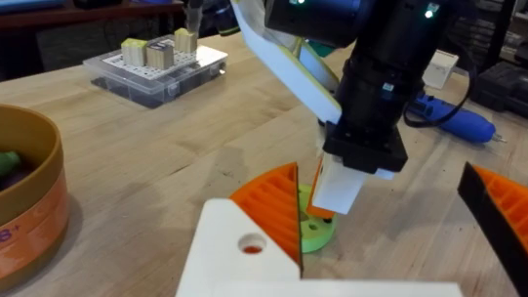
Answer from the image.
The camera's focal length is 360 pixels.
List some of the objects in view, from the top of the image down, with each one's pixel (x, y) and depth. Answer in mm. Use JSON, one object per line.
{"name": "wooden block", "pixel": [185, 41], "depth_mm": 593}
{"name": "wooden block", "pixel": [133, 50], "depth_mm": 524}
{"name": "wooden block", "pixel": [159, 56], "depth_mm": 528}
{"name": "white plastic box", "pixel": [442, 64], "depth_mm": 770}
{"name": "white plastic box", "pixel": [145, 86], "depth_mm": 512}
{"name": "blue electric screwdriver", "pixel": [467, 125], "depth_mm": 582}
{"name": "green object", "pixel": [316, 233], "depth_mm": 347}

